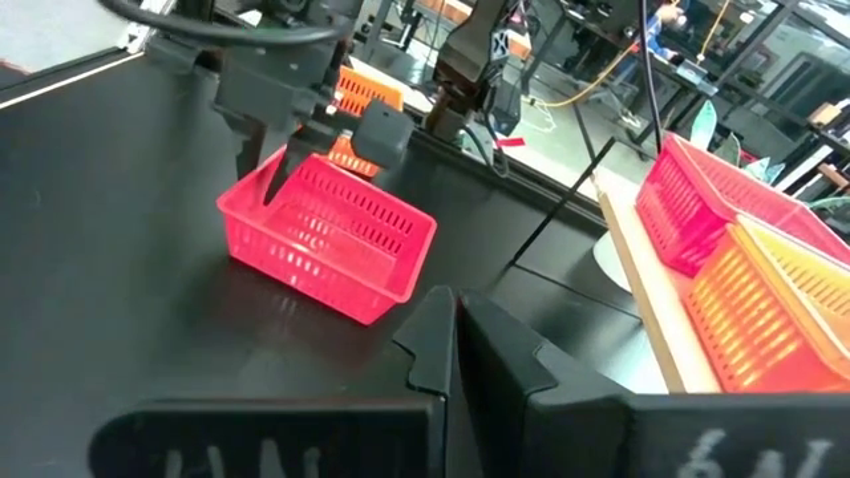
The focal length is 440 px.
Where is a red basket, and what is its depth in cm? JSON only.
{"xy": [338, 239], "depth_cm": 40.7}
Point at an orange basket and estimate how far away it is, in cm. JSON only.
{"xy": [768, 298], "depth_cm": 22.5}
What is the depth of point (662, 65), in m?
3.500
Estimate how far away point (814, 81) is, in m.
3.306
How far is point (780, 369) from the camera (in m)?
0.208
